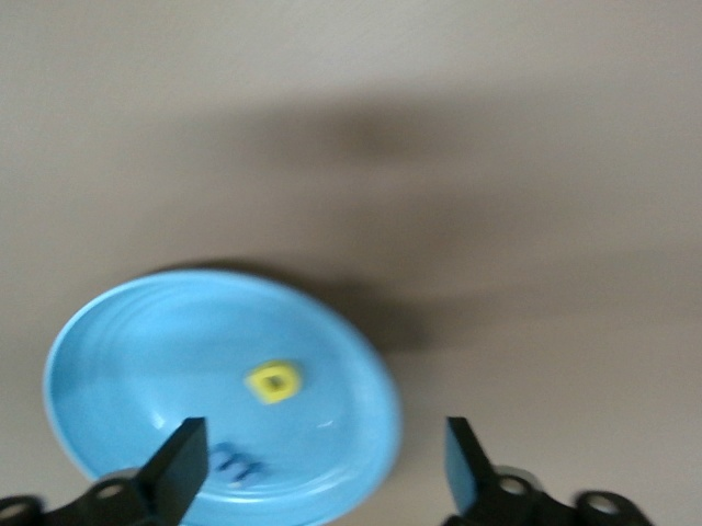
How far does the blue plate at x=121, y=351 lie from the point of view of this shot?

Its depth is about 0.238 metres.

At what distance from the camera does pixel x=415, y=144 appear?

Close to 0.195 metres.

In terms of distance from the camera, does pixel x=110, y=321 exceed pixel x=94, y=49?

Yes

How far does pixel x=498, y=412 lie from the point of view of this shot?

About 0.262 metres.

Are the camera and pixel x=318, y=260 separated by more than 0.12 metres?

Yes

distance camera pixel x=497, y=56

It's 0.178 metres away.

